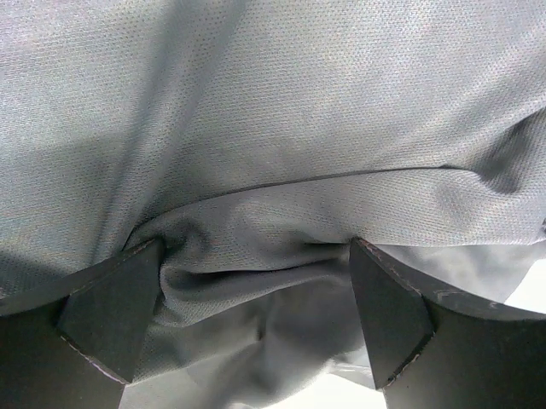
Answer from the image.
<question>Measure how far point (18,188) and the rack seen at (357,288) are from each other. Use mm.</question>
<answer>rack not found</answer>
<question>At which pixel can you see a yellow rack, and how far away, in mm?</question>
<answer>not found</answer>
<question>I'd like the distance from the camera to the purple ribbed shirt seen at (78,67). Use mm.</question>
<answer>no purple ribbed shirt in this image</answer>
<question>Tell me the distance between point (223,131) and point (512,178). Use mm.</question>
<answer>approximately 135mm</answer>
